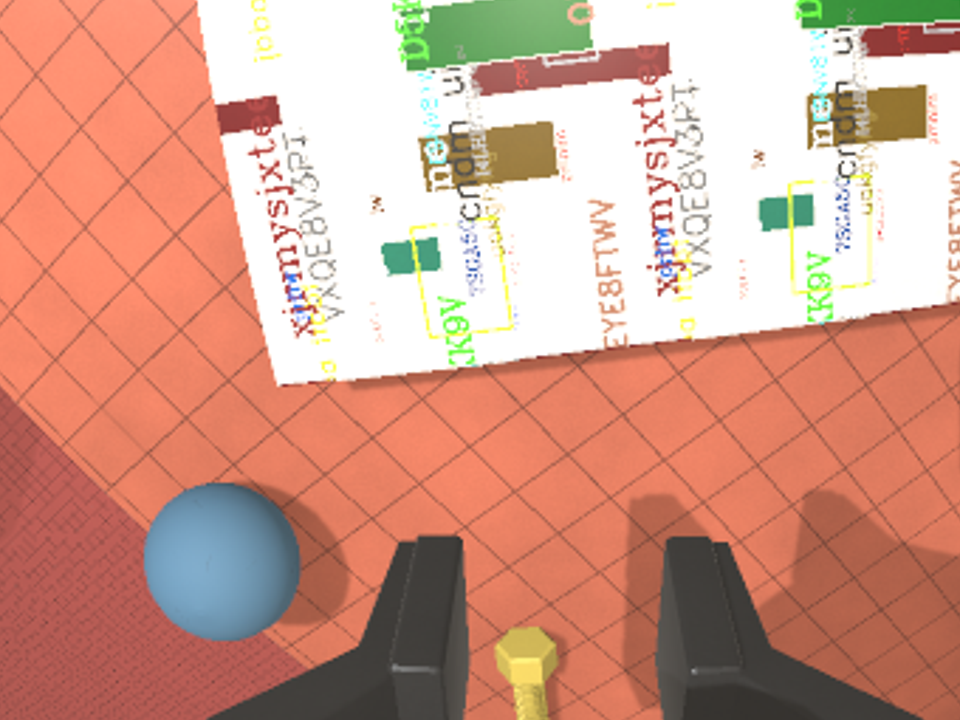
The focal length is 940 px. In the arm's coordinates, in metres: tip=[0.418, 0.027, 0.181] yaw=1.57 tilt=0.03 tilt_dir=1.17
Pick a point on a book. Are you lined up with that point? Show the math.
Book: at (619, 60)
Where the gripper would land: (549, 343)
Gap right in the image ≈ 0.013 m
Gap up in the image ≈ 0.074 m
Image right, in the arm's axes = (cos(yaw), sin(yaw)) = (cos(1.57), sin(1.57)) = (0.001, 1.000)
Image up, in the arm's axes = (-sin(yaw), cos(yaw)) = (-1.000, 0.001)
Move = gap right * image right + gap up * image up = 0.013 * (0.001, 1.000) + 0.074 * (-1.000, 0.001) = (-0.074, 0.013) m
New position = tip + move = (0.418, 0.027) + (-0.074, 0.013) = (0.344, 0.040) m
Length of the move = sqrt((-0.074)^2 + 0.013^2) = 0.075 m
Lined up (within 0.02 m)? 0.075 >= 0.02, so no
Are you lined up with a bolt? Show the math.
Bolt: at (529, 670)
Where the gripper would land: (549, 343)
Gap right in the image ≈ -0.006 m
Gap up in the image ≈ -0.097 m
Image right, in the arm's axes = (cos(yaw), sin(yaw)) = (cos(1.57), sin(1.57)) = (0.001, 1.000)
Image up, in the arm's axes = (-sin(yaw), cos(yaw)) = (-1.000, 0.001)
Move = gap right * image right + gap up * image up = -0.006 * (0.001, 1.000) + (-0.097) * (-1.000, 0.001) = (0.097, -0.006) m
New position = tip + move = (0.418, 0.027) + (0.097, -0.006) = (0.515, 0.021) m
Length of the move = sqrt(0.097^2 + (-0.006)^2) = 0.097 m
Lined up (within 0.02 m)? 0.097 >= 0.02, so no
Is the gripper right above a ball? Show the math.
Ball: at (221, 563)
Where the gripper would land: (549, 343)
Gap right in the image ≈ -0.081 m
Gap up in the image ≈ -0.043 m
Image right, in the arm's axes = (cos(yaw), sin(yaw)) = (cos(1.57), sin(1.57)) = (0.001, 1.000)
Image up, in the arm's axes = (-sin(yaw), cos(yaw)) = (-1.000, 0.001)
Move = gap right * image right + gap up * image up = -0.081 * (0.001, 1.000) + (-0.043) * (-1.000, 0.001) = (0.043, -0.081) m
New position = tip + move = (0.418, 0.027) + (0.043, -0.081) = (0.461, -0.054) m
Length of the move = sqrt(0.043^2 + (-0.081)^2) = 0.092 m
Lined up (within 0.02 m)? 0.092 >= 0.02, so no
